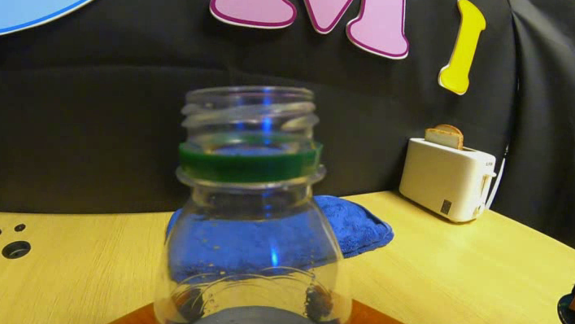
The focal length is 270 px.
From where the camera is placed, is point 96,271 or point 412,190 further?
point 412,190

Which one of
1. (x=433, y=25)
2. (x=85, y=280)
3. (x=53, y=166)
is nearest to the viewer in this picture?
(x=85, y=280)

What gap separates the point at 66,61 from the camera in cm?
22.5

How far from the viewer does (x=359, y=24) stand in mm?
346

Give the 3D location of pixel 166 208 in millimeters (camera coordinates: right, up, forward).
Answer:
(-194, -85, 378)

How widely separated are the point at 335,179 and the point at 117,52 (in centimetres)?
43.4

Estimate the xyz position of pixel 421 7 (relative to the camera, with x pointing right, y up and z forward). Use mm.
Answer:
(304, 376, 411)

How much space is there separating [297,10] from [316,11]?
28mm

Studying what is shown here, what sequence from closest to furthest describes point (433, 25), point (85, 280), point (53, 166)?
1. point (85, 280)
2. point (53, 166)
3. point (433, 25)

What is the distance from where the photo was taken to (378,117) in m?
0.47

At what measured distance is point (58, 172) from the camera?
0.28 meters

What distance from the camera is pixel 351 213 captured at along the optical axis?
1.308ft

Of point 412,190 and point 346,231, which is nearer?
point 346,231

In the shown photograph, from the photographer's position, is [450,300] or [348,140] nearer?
[450,300]

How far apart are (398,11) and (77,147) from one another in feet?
1.83

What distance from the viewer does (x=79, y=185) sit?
30.1 cm

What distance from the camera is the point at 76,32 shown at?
0.21 metres

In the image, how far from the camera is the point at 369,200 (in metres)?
0.52

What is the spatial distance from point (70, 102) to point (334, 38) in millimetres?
401

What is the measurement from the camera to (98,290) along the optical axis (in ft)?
0.60

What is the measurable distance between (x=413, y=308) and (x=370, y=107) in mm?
371

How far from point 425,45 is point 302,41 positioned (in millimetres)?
312

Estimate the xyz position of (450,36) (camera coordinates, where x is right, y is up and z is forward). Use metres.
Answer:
(0.408, 0.344, 0.466)
